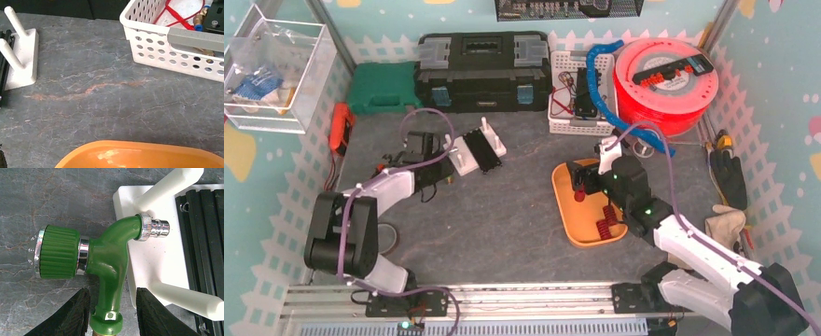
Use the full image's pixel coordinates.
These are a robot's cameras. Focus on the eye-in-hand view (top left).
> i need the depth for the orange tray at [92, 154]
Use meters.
0.208 m
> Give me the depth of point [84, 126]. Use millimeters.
293 mm
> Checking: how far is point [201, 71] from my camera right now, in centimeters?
29.3 cm
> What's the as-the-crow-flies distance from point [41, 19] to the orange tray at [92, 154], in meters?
0.326 m
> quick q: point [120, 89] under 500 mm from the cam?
yes
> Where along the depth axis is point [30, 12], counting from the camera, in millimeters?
461 mm
